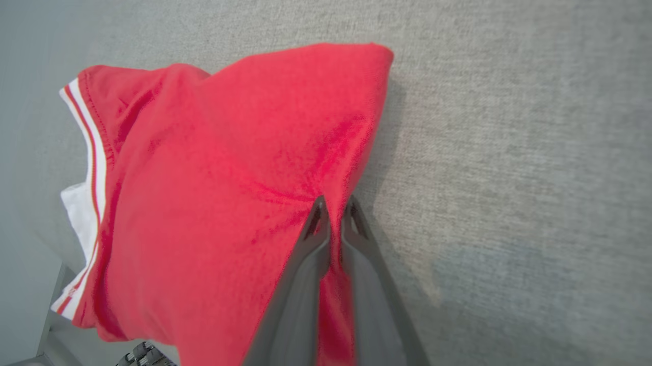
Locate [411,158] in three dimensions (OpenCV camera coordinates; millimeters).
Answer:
(36, -10, 104)

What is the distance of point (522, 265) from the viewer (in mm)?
84

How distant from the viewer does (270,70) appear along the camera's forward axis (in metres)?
0.110

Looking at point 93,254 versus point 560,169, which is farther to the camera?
point 93,254

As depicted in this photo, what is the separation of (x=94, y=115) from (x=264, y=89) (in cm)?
14.1

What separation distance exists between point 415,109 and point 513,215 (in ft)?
0.181

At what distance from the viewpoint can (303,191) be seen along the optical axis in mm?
110

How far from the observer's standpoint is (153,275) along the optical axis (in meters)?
0.134

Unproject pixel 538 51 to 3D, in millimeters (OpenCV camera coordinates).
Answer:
(82, -50, 92)

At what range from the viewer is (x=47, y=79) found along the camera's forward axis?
0.351 meters

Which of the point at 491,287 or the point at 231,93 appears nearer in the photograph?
the point at 491,287

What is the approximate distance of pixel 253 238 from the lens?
115mm

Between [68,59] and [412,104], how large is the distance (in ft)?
1.496

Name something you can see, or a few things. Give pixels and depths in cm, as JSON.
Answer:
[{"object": "fabric", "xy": [228, 192], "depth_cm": 12.5}]

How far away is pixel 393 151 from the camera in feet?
0.354

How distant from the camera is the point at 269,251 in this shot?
4.30 inches

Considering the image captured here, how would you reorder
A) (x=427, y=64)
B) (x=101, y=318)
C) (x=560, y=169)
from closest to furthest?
(x=560, y=169)
(x=427, y=64)
(x=101, y=318)

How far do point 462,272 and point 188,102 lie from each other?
15.8cm
